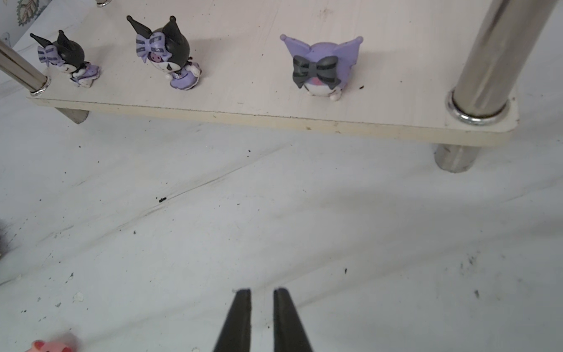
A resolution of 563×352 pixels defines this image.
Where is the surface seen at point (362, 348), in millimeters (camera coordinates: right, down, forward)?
(52, 104, 202)

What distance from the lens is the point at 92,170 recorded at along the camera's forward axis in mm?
332

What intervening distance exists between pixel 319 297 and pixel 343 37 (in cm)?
19.2

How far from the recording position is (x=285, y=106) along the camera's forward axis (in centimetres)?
21.4

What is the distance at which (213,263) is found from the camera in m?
0.249

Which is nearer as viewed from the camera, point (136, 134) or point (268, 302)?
point (268, 302)

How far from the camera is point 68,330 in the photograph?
0.845 feet

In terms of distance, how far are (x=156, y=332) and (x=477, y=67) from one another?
282 millimetres

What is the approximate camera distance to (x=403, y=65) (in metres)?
0.201

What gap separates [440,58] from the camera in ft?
0.642

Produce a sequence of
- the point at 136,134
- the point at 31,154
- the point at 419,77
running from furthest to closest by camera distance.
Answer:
the point at 31,154 > the point at 136,134 > the point at 419,77

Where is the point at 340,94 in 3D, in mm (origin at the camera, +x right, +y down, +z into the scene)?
(41, -55, 200)

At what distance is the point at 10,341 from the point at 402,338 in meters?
0.349

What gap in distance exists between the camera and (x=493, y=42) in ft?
0.434

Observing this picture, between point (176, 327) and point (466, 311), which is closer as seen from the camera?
point (466, 311)

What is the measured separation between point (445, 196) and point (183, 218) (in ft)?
0.743

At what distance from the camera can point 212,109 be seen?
23.3 centimetres

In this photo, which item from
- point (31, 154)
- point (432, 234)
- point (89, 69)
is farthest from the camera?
point (31, 154)

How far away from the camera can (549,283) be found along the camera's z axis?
19.3 cm

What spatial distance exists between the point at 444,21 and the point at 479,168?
10.7 centimetres

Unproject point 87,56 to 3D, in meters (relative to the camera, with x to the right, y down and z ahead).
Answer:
(-0.248, -0.144, 0.326)

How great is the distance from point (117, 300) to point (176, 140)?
0.519 ft

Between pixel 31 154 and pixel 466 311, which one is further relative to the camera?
pixel 31 154
